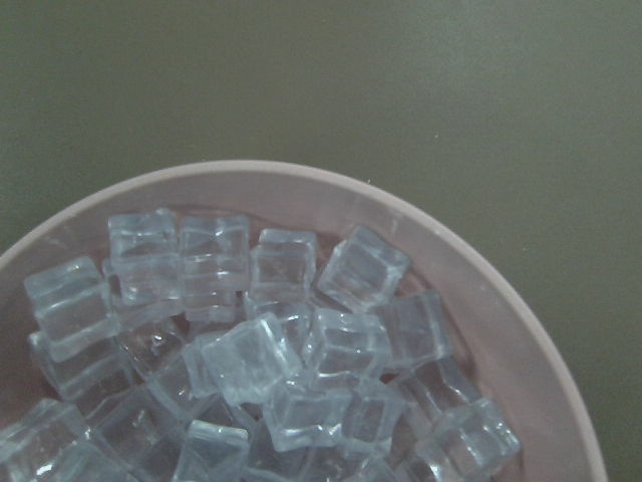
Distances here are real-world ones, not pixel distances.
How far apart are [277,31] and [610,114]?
182 mm

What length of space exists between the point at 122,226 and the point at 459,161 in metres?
0.16

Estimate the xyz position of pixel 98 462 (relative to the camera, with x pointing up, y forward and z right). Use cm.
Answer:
(-7.4, 15.7, -7.5)

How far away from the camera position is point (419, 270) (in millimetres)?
162

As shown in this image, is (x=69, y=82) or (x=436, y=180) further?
(x=69, y=82)

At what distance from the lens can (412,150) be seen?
242mm

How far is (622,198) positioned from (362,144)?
131 mm

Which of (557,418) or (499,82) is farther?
(499,82)

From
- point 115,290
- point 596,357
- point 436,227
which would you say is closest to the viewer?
point 436,227

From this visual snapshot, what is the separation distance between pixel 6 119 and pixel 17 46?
46mm

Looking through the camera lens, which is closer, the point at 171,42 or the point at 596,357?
the point at 596,357

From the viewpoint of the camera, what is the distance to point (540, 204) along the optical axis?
0.23 meters

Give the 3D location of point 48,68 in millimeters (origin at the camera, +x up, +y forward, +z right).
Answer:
(100, 266, -156)

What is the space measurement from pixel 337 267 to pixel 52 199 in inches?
6.87

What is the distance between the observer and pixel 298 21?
0.26m

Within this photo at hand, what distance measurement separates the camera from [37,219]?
0.25 meters

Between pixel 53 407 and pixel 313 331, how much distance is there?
94 millimetres

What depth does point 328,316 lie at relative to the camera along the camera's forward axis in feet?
0.55

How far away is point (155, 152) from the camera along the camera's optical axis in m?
0.25

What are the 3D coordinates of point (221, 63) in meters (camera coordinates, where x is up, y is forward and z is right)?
(0.100, 0.259, -0.056)

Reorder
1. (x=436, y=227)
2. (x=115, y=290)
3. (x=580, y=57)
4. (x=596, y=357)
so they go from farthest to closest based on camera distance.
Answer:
(x=580, y=57) → (x=596, y=357) → (x=115, y=290) → (x=436, y=227)

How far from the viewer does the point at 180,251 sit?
16.7 cm

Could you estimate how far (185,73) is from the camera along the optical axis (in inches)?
10.21
